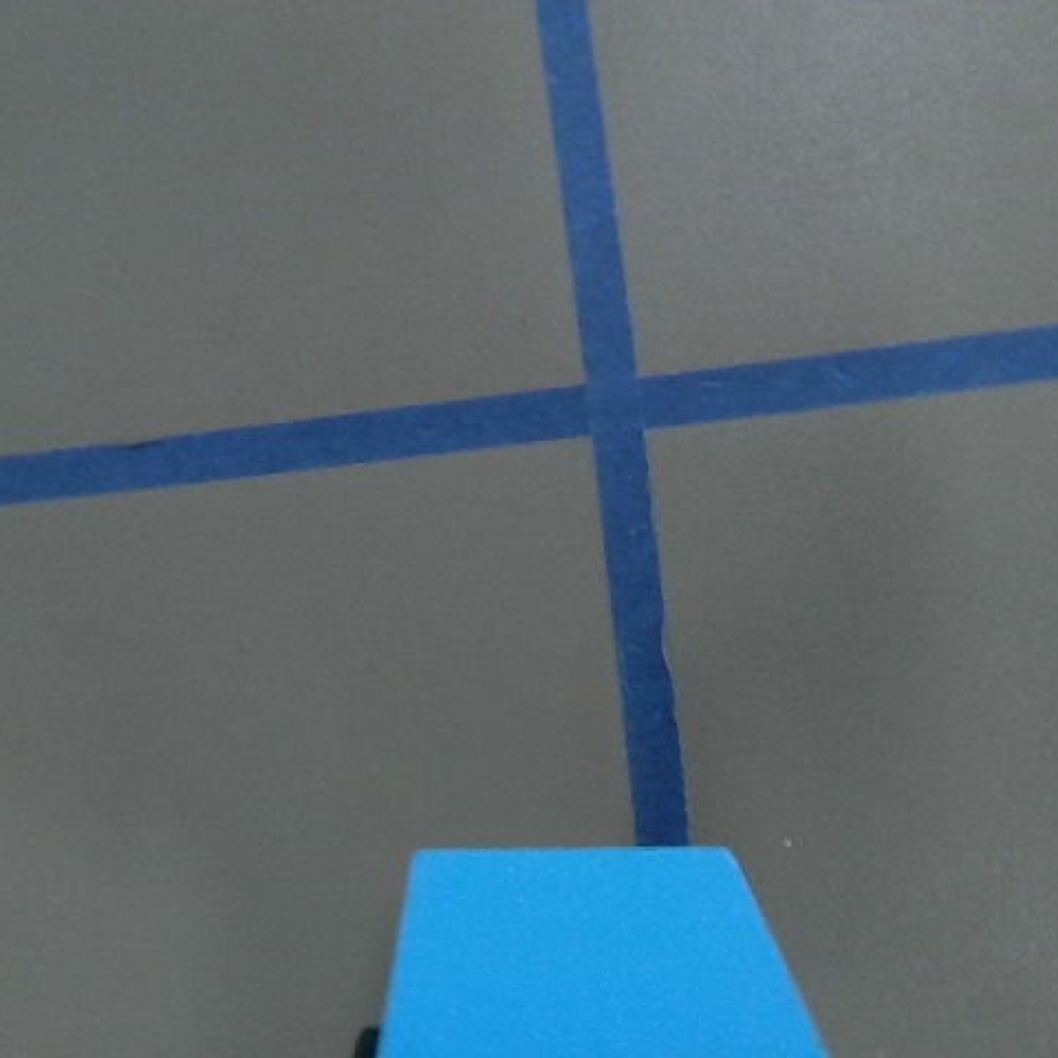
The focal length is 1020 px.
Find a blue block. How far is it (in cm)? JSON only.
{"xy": [538, 953], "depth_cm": 12.1}
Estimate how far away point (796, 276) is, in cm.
19.0
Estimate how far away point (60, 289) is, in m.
0.207
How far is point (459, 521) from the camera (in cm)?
19.5
